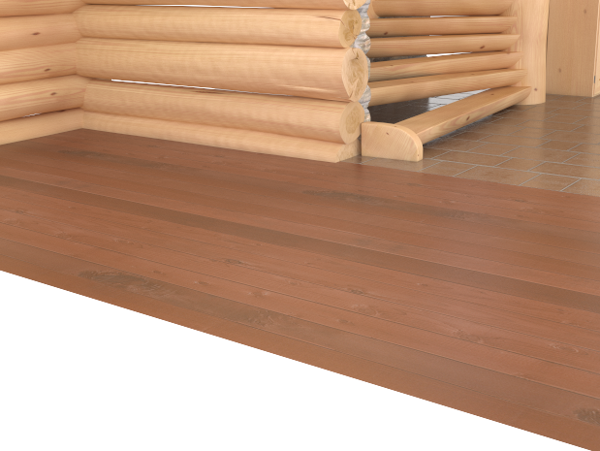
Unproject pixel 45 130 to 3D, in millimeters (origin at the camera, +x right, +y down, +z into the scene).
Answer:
(-2420, -902, 8253)

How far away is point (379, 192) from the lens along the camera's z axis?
5908 mm

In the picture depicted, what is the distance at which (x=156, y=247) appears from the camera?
489 centimetres

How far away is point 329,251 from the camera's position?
473 cm

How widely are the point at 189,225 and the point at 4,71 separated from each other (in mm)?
3504

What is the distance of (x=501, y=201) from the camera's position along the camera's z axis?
221 inches

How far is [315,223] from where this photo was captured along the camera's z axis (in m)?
5.25

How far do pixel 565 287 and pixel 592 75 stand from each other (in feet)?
20.2

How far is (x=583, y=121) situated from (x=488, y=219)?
3523 mm

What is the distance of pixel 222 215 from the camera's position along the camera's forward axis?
5474 mm

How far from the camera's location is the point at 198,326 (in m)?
3.81

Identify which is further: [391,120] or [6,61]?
[391,120]

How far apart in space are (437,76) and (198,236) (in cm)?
419

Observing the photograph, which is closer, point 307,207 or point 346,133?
point 307,207

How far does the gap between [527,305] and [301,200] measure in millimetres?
2189

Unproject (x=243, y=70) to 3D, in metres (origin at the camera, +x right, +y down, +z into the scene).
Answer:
(-0.47, -1.29, 7.17)

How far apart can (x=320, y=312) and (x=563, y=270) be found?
133cm

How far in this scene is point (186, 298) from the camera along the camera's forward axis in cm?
414

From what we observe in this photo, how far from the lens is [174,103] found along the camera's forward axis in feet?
25.6

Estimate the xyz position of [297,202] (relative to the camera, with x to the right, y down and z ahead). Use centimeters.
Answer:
(-2, -15, 573)

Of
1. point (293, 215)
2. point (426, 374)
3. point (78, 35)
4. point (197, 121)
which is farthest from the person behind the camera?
point (78, 35)

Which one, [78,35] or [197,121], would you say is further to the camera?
[78,35]

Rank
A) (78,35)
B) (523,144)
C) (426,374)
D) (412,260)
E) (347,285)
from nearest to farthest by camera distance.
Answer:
(426,374)
(347,285)
(412,260)
(523,144)
(78,35)
